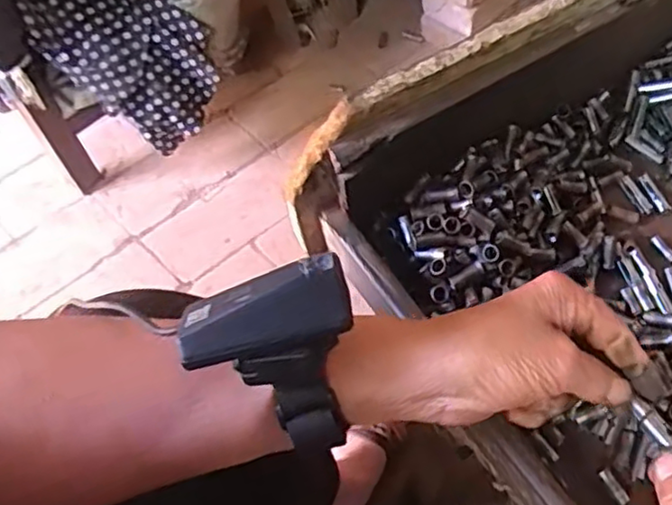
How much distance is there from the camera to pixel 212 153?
3.584ft

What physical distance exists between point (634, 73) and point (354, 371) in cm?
38.9

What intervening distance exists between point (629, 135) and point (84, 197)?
2.692 ft

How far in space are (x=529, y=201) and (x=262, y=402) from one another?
255 millimetres

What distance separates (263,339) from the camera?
0.272 meters

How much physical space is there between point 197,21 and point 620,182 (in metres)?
0.631

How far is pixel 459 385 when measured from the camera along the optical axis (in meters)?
0.285

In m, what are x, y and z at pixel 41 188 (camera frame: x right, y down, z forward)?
(-0.419, -0.095, 1.083)

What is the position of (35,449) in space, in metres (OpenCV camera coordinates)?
(-0.114, 0.079, 0.289)

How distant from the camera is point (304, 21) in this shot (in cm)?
122.1

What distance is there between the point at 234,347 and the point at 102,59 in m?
0.725

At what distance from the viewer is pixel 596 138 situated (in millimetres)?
508

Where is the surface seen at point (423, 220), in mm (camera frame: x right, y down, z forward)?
(65, -22, 442)

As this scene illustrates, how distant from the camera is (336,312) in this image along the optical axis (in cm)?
26.9

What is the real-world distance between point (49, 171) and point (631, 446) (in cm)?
97.2

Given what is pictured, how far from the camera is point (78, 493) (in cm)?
30.0

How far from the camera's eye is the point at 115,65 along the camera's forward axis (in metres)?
0.901

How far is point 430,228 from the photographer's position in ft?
1.438
